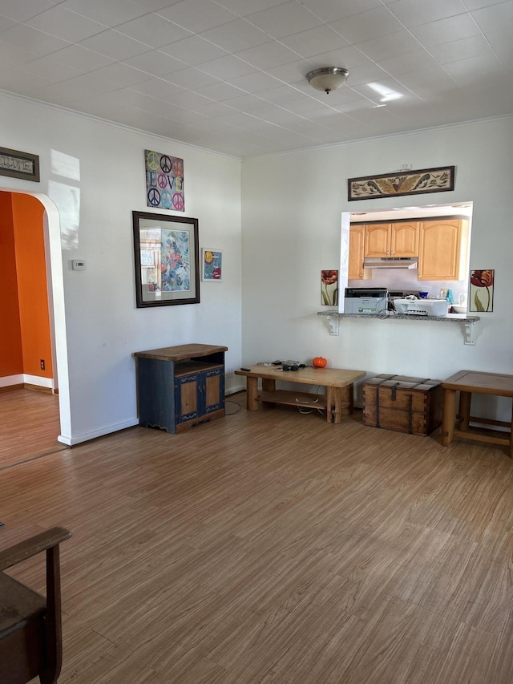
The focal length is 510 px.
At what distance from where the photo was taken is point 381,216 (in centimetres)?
710

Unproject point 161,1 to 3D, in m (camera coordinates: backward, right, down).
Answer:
(-2.41, -0.45, -1.62)

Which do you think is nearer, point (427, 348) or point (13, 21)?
point (13, 21)

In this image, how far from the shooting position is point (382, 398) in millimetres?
4621

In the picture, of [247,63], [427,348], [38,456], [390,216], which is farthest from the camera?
[390,216]

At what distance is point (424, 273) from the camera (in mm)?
6777

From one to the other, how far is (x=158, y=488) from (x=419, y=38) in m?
3.17

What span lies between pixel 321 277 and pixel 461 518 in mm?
3041

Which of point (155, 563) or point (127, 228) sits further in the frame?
point (127, 228)

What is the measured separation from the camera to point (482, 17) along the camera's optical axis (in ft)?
8.49

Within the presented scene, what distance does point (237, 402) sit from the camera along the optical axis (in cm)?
570

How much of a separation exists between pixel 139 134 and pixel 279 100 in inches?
57.8

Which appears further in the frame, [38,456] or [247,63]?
[38,456]

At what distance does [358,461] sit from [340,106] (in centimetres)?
278

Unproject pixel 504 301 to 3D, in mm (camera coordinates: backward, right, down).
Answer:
(-4398, 2159, -349)

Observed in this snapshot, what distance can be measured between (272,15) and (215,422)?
3.42 m

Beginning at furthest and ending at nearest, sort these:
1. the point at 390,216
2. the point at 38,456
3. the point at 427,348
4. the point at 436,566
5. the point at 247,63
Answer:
the point at 390,216, the point at 427,348, the point at 38,456, the point at 247,63, the point at 436,566

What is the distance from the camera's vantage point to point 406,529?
2.87 meters

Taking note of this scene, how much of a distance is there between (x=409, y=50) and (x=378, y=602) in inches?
117

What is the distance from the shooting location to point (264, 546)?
2.71 meters

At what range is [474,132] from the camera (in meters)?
4.42

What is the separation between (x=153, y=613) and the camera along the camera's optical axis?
219 centimetres

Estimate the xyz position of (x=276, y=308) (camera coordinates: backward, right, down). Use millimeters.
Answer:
(-5816, 226, -387)
